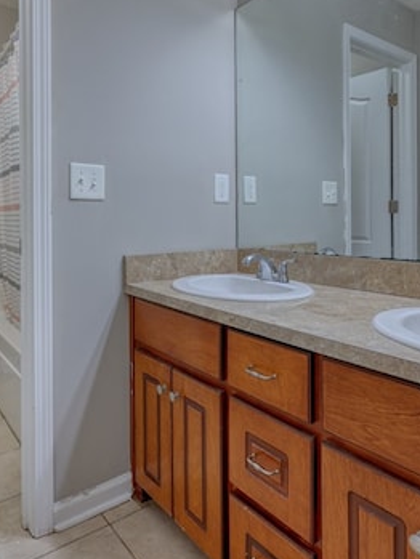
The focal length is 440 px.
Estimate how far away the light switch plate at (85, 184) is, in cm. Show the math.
Opposite edges: (87, 163), (87, 201)
Real span ≈ 12.5 cm
Apparent span = 201 - 163 = 38 px
Depth = focal length * real span / apparent span = 440 * 12.5 / 38 = 144.7 cm
